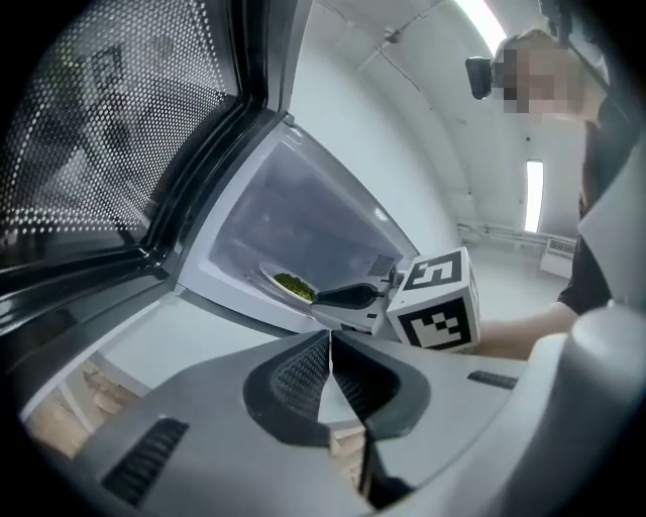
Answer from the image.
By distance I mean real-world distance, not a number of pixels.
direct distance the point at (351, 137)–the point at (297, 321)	172.2 centimeters
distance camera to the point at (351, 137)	129.4 centimeters
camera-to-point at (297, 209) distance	41.7 centimeters
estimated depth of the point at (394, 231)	24.9 centimeters
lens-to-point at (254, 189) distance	33.2 centimeters
